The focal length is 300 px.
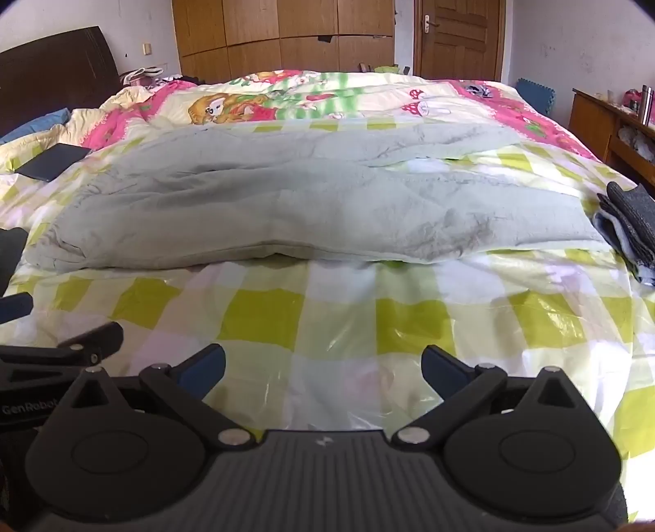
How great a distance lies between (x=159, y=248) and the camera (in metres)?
0.27

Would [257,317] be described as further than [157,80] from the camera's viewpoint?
No

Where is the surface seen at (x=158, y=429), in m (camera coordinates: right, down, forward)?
(-0.035, 0.033, 0.052)

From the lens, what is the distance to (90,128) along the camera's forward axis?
699 millimetres

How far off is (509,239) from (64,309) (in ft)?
1.42

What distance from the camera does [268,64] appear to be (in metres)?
1.83

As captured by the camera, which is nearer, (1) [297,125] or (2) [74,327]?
(2) [74,327]

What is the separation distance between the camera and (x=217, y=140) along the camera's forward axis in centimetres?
47.4

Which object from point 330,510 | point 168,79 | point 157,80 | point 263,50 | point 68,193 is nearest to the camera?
point 330,510

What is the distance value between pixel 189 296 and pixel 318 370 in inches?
4.67

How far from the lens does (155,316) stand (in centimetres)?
20.4

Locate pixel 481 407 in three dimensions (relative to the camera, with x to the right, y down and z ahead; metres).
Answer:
(0.041, 0.034, 0.066)

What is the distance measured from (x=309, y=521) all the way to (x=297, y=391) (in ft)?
0.43

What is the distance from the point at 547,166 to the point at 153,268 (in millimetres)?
571

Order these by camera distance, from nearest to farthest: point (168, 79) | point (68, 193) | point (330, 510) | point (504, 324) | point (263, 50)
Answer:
point (330, 510), point (504, 324), point (68, 193), point (168, 79), point (263, 50)

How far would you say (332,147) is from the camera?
17.18 inches

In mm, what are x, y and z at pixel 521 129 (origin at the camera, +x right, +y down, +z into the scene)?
(499, -364, 581)

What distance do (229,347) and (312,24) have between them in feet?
7.46

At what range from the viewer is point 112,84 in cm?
102.5

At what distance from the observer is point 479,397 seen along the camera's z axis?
6.7 centimetres

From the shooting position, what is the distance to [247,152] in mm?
439

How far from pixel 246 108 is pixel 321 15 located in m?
1.65

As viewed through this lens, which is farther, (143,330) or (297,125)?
(297,125)
